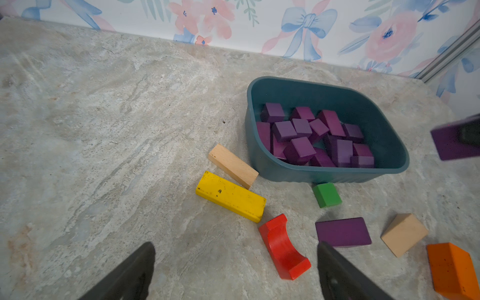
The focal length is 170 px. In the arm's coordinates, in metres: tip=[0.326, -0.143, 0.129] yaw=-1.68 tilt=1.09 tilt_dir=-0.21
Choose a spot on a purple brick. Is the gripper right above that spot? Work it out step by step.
Purple brick: pixel (342, 232)
Going straight down, the gripper lands at: (216, 262)
Gap right in the image ≈ 0.154 m
Gap up in the image ≈ 0.029 m
Image right, in the arm's axes = (cos(yaw), sin(yaw)) = (cos(-1.68), sin(-1.68)) = (-0.109, -0.994)
Image up, in the arm's axes = (-sin(yaw), cos(yaw)) = (0.994, -0.109)
Move = gap right * image right + gap up * image up = 0.154 * (-0.109, -0.994) + 0.029 * (0.994, -0.109) = (0.012, -0.156) m
Target = tip + move = (0.326, -0.143) + (0.012, -0.156) = (0.338, -0.299) m
Length of the move = sqrt(0.012^2 + (-0.156)^2) = 0.156 m
Lined up (within 0.02 m)? 0.156 >= 0.02, so no
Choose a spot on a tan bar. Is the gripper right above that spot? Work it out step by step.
Tan bar: pixel (232, 166)
Going straight down, the gripper lands at: (216, 262)
Gap right in the image ≈ 0.015 m
Gap up in the image ≈ 0.106 m
Image right, in the arm's axes = (cos(yaw), sin(yaw)) = (cos(-1.68), sin(-1.68)) = (-0.109, -0.994)
Image up, in the arm's axes = (-sin(yaw), cos(yaw)) = (0.994, -0.109)
Move = gap right * image right + gap up * image up = 0.015 * (-0.109, -0.994) + 0.106 * (0.994, -0.109) = (0.104, -0.026) m
Target = tip + move = (0.326, -0.143) + (0.104, -0.026) = (0.430, -0.169) m
Length of the move = sqrt(0.104^2 + (-0.026)^2) = 0.107 m
Lined up (within 0.02 m)? 0.107 >= 0.02, so no
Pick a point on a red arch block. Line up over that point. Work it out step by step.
Red arch block: pixel (283, 247)
Going straight down, the gripper lands at: (216, 262)
Gap right in the image ≈ 0.077 m
Gap up in the image ≈ 0.013 m
Image right, in the arm's axes = (cos(yaw), sin(yaw)) = (cos(-1.68), sin(-1.68)) = (-0.109, -0.994)
Image up, in the arm's axes = (-sin(yaw), cos(yaw)) = (0.994, -0.109)
Move = gap right * image right + gap up * image up = 0.077 * (-0.109, -0.994) + 0.013 * (0.994, -0.109) = (0.005, -0.078) m
Target = tip + move = (0.326, -0.143) + (0.005, -0.078) = (0.331, -0.221) m
Length of the move = sqrt(0.005^2 + (-0.078)^2) = 0.078 m
Lined up before moving (within 0.02 m)? 0.078 >= 0.02, so no
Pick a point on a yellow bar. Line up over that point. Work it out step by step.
Yellow bar: pixel (230, 195)
Going straight down, the gripper lands at: (216, 262)
Gap right in the image ≈ 0.012 m
Gap up in the image ≈ 0.067 m
Image right, in the arm's axes = (cos(yaw), sin(yaw)) = (cos(-1.68), sin(-1.68)) = (-0.109, -0.994)
Image up, in the arm's axes = (-sin(yaw), cos(yaw)) = (0.994, -0.109)
Move = gap right * image right + gap up * image up = 0.012 * (-0.109, -0.994) + 0.067 * (0.994, -0.109) = (0.065, -0.019) m
Target = tip + move = (0.326, -0.143) + (0.065, -0.019) = (0.391, -0.162) m
Length of the move = sqrt(0.065^2 + (-0.019)^2) = 0.068 m
Lined up before moving (within 0.02 m)? 0.068 >= 0.02, so no
